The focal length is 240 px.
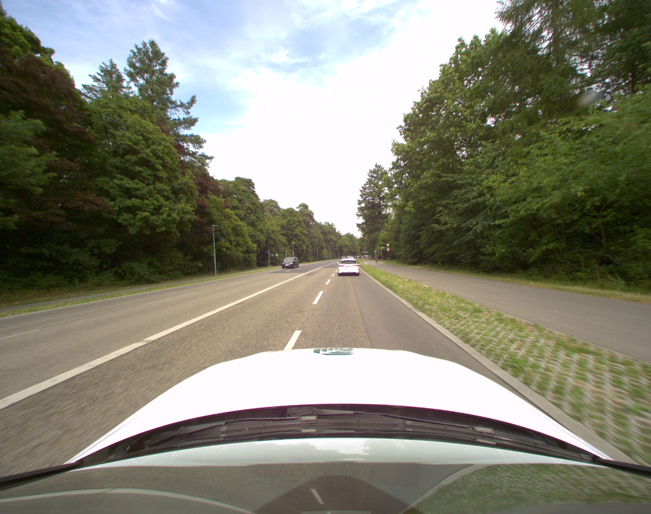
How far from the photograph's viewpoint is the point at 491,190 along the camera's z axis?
15050 millimetres

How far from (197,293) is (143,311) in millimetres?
3635

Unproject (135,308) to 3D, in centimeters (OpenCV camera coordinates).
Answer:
(-617, 165, 772)

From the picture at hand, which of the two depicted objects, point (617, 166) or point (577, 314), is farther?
point (617, 166)

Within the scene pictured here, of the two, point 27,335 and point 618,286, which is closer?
point 27,335

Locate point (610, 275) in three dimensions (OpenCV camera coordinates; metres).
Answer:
(10.16, 0.71, 8.81)

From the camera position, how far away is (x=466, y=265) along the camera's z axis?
19433mm

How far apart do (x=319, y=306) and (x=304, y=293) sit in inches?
123

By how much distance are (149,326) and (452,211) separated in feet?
67.7

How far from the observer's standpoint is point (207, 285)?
47.8ft

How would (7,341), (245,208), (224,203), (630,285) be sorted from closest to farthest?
(7,341) < (630,285) < (224,203) < (245,208)

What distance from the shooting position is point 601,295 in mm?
7376

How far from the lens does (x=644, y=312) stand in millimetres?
5400

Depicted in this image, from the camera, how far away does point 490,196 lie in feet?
47.8

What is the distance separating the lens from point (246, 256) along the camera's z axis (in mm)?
37222

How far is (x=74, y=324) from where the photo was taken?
19.6 ft

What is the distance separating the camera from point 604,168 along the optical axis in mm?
7856

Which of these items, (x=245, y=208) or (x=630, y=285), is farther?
(x=245, y=208)

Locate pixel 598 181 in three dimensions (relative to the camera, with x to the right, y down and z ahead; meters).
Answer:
(9.86, -2.70, 8.96)

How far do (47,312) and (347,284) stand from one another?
37.5ft

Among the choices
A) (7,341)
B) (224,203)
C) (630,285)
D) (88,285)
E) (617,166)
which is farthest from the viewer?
(224,203)

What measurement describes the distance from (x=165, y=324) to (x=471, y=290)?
1031 centimetres

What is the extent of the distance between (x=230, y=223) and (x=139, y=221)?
1434 centimetres
